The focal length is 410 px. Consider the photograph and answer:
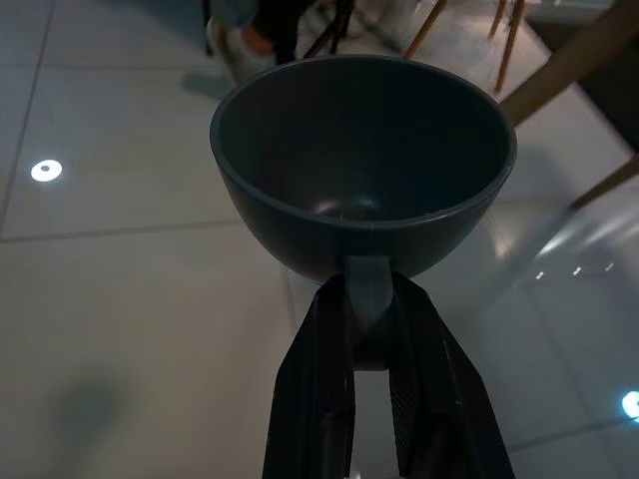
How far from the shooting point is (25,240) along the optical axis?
0.836 metres

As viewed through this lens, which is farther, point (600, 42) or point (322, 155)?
point (600, 42)

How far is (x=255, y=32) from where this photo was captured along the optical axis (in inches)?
37.17

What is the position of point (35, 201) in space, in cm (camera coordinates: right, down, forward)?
(-60.3, -6.7, 86.7)

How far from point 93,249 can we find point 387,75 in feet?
2.781

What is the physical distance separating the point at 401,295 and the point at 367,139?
0.095m

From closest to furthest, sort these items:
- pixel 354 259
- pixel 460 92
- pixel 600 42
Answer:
pixel 354 259
pixel 460 92
pixel 600 42

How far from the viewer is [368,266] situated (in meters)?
0.096

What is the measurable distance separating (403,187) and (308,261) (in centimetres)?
7.6

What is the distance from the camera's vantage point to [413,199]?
0.169 metres

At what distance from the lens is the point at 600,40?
1.553 ft

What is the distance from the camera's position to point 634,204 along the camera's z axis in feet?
3.636

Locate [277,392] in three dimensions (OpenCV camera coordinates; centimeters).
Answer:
(-0.7, 2.8, 7.1)

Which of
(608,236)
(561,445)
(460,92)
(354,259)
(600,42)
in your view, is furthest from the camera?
(608,236)

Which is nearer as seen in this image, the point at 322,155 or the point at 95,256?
the point at 322,155

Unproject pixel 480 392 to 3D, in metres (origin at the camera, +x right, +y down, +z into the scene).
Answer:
(0.028, 0.028, 0.069)

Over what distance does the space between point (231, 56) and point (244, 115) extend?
97.1 cm

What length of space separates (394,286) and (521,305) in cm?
92.2

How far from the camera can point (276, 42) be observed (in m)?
0.960

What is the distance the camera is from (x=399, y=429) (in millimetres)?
78

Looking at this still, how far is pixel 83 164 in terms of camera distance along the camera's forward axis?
926 millimetres

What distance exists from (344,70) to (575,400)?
2.970 feet

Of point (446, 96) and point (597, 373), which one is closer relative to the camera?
point (446, 96)
